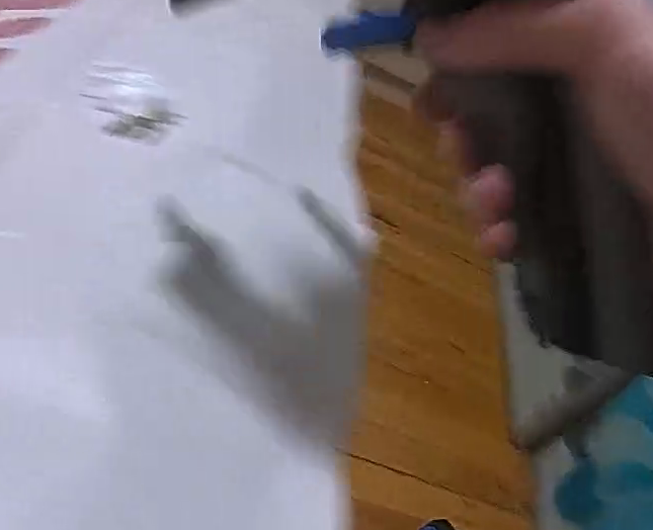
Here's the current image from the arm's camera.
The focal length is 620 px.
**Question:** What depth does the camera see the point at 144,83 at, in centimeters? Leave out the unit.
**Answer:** 37.8

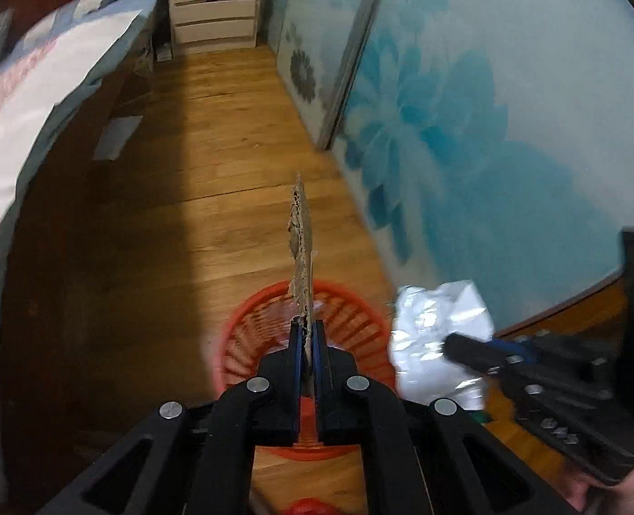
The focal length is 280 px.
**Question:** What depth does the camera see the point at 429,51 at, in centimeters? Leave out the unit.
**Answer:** 38.6

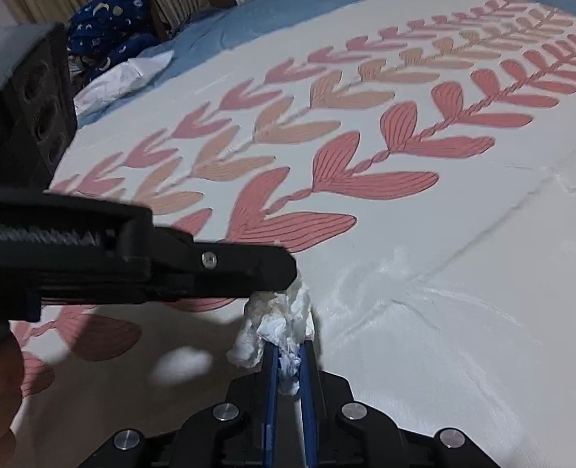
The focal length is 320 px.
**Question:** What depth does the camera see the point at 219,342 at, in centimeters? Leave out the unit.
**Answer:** 14.8

